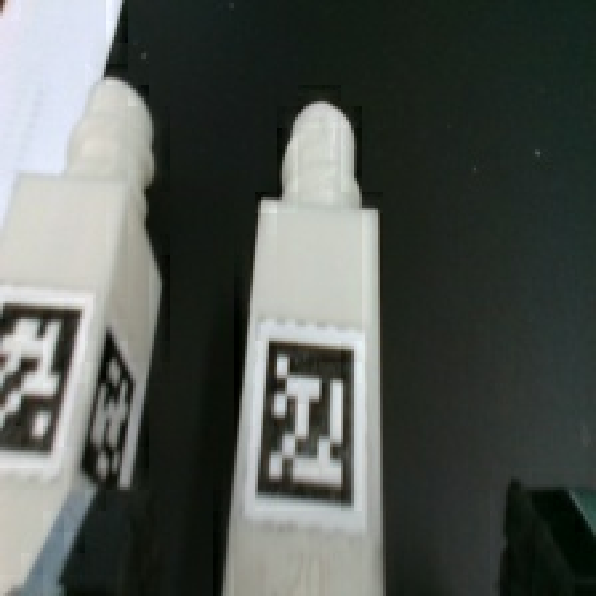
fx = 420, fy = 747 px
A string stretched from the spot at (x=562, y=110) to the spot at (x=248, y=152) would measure 11.7 cm.
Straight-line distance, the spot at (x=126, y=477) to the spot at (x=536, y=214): 13.7 cm.
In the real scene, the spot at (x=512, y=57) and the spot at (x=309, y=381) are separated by 12.6 cm, point to point.
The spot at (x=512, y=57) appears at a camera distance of 16.5 cm.
